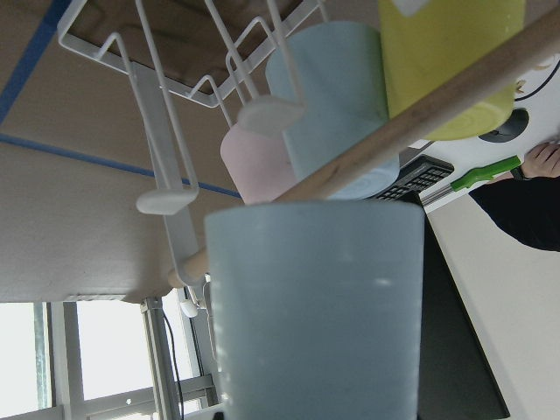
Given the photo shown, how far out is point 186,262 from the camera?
23.9 cm

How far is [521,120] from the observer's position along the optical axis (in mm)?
768

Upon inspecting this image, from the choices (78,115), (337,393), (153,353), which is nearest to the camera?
(337,393)

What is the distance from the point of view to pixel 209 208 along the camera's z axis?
551mm

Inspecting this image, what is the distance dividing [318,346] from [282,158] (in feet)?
0.561

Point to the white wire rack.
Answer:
[166, 131]

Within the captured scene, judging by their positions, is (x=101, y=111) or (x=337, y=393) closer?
(x=337, y=393)

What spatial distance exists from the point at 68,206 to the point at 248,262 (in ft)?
1.368

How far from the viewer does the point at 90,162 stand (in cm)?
39.3

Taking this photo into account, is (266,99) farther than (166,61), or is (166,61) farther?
(166,61)

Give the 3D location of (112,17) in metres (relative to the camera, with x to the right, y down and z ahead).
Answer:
(-0.112, -0.126, 0.267)

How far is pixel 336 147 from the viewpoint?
0.211 metres

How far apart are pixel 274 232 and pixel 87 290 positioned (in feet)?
2.249

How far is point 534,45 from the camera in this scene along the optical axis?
0.439ft

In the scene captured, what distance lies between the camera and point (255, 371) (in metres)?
0.104

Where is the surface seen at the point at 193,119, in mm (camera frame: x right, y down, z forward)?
(-82, -84, 381)

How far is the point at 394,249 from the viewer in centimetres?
10.4

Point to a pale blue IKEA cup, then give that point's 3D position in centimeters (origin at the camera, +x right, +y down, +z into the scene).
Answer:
(314, 306), at (0.8, 2.4, 9.8)

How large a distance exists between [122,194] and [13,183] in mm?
106
